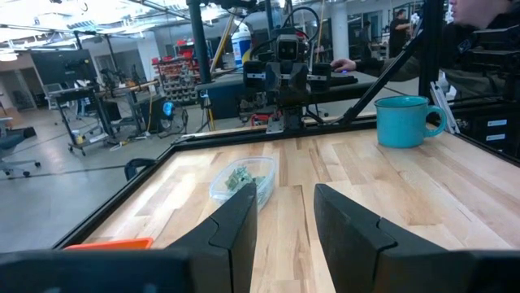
In the end effector frame, what up/down move lines me up with the orange slatted plastic bin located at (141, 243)? 0.143 m down
If the hand keeps moving straight where it points, how far until the fingertips are level with the orange slatted plastic bin? 0.141 m
left or right of the jaws: the orange slatted plastic bin left
